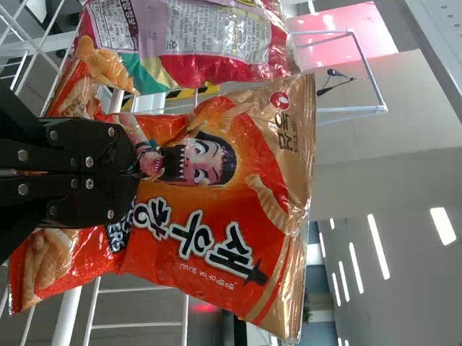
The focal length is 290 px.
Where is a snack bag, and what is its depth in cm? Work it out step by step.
Pixel: (143, 46)
Edge pixels: (79, 47), (292, 47)
Size in pixels = 292 - 79 = 213 px
Physical size ~ 19.5 cm
Distance from the camera = focal length * physical size / size in pixels = 290 * 19.5 / 213 = 26.5 cm
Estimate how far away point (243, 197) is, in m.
0.16
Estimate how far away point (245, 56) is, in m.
0.26
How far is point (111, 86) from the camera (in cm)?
26.3
